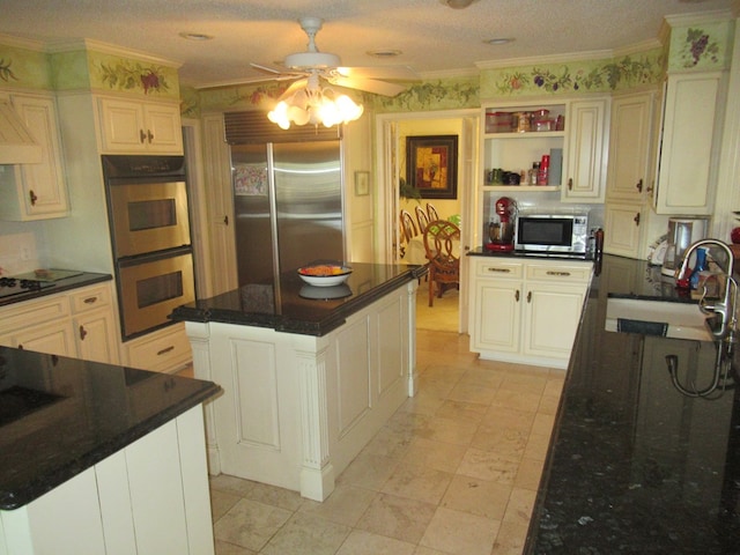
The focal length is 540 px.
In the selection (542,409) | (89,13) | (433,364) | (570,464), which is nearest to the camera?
(570,464)

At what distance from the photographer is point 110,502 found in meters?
1.40

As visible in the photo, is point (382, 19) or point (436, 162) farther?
point (436, 162)

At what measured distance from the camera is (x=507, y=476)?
281 centimetres

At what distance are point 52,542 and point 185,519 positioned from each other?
47 centimetres

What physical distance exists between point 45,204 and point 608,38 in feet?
12.8

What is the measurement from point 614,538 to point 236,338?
79.1 inches

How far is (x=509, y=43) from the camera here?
3664mm

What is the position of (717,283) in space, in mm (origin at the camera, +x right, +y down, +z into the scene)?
(1640, 30, 2557)

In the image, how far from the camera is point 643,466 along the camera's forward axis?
117cm

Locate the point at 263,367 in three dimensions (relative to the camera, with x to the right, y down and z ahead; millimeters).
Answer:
(-515, 432, 2609)

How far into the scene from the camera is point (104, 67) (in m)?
3.60

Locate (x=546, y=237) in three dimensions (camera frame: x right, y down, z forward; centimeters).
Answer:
(143, -32, 440)

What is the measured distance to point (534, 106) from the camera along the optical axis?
4449mm

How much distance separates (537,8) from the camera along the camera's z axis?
2836 millimetres

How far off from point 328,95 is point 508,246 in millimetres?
2274

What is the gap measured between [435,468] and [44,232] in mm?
3206

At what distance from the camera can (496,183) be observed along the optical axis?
15.2 feet

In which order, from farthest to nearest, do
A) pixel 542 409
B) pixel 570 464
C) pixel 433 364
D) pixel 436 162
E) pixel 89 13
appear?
1. pixel 436 162
2. pixel 433 364
3. pixel 542 409
4. pixel 89 13
5. pixel 570 464

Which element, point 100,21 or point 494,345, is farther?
point 494,345

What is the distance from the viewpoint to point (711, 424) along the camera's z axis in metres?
1.36

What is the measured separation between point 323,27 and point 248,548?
2745mm

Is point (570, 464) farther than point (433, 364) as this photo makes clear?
No
